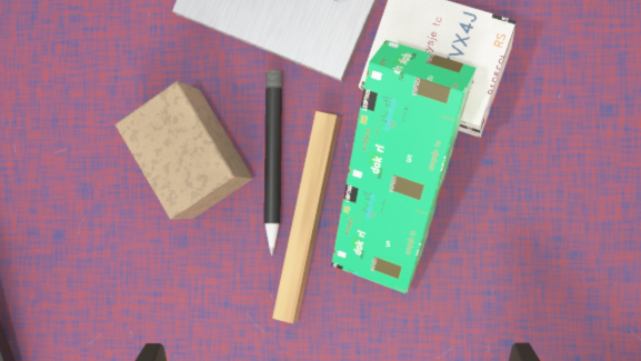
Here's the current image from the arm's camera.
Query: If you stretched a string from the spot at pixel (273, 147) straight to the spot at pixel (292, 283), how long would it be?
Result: 3.0 inches
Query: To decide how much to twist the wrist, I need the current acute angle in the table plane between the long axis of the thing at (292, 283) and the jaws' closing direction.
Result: 78°
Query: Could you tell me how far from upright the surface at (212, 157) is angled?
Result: 89°
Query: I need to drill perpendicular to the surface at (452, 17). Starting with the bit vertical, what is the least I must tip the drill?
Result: 0°
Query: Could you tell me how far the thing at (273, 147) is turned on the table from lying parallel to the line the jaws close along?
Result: 90°
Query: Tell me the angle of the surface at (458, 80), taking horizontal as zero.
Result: 52°
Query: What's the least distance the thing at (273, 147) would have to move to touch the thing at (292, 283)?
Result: 0.3 inches
